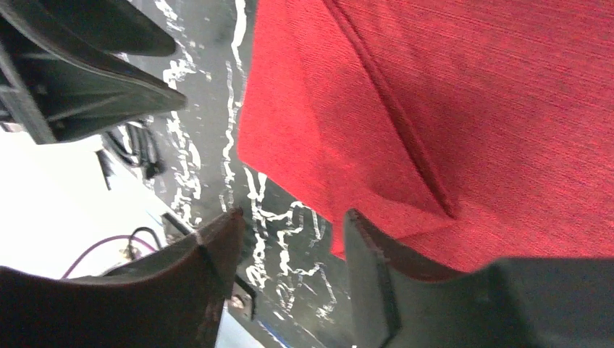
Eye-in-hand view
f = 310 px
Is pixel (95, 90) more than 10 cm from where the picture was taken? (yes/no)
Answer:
Yes.
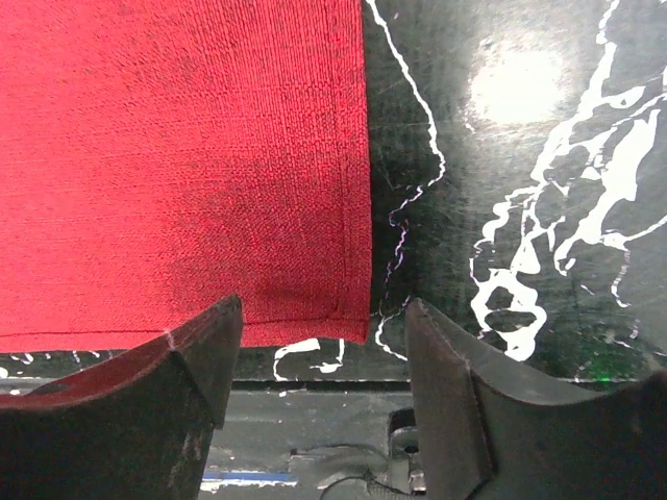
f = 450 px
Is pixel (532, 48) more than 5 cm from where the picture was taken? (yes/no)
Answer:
Yes.
